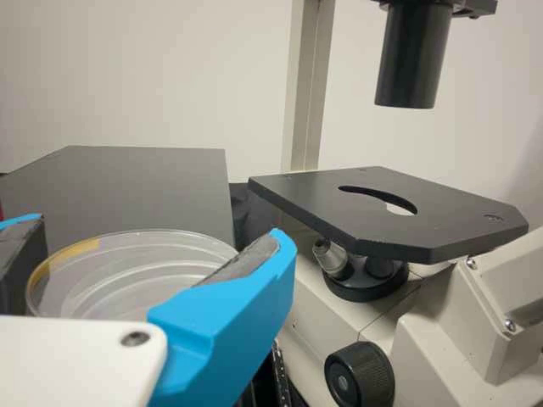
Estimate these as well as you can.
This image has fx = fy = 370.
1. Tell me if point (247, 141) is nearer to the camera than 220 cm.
yes
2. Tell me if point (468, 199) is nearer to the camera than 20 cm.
no
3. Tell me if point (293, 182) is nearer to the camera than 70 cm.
yes
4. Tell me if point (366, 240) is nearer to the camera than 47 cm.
yes
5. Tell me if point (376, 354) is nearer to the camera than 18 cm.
no
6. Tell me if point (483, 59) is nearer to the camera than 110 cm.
yes
